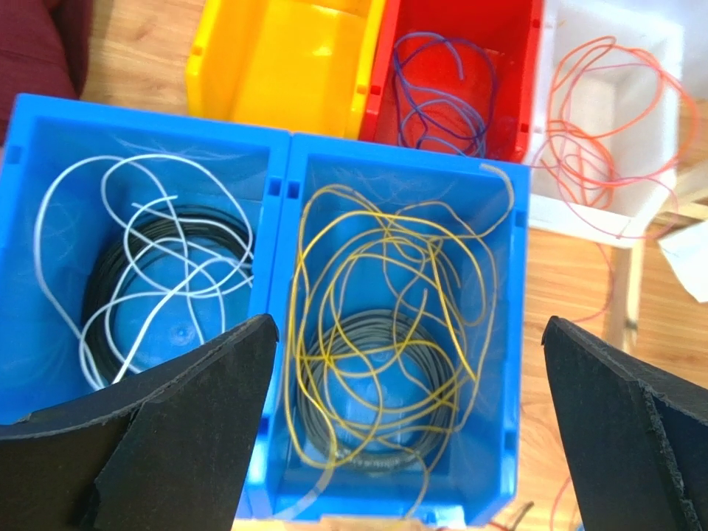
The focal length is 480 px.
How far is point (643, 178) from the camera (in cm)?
38.2
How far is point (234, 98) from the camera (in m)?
0.40
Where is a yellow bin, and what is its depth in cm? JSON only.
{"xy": [279, 67], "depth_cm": 40.9}
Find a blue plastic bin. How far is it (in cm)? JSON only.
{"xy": [17, 377], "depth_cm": 26.8}
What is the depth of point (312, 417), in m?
0.36
